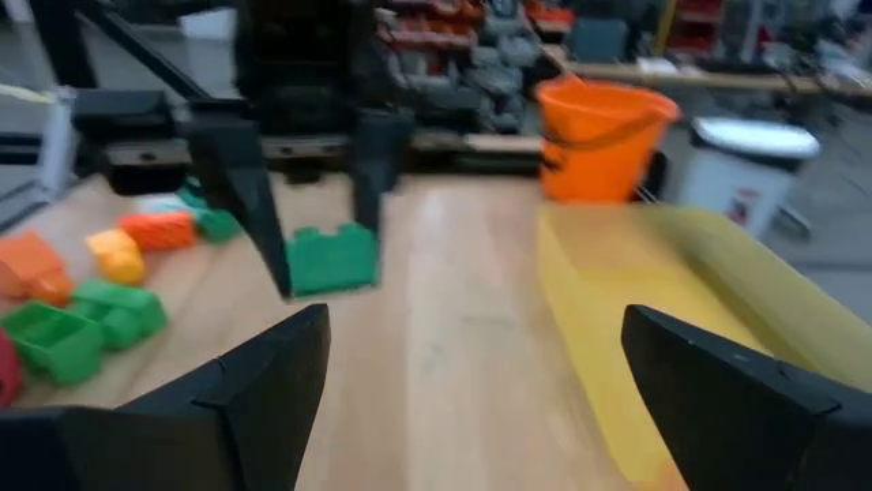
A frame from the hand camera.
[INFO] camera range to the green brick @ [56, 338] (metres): 0.294
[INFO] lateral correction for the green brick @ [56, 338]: left
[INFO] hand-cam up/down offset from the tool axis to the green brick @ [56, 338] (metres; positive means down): 0.106
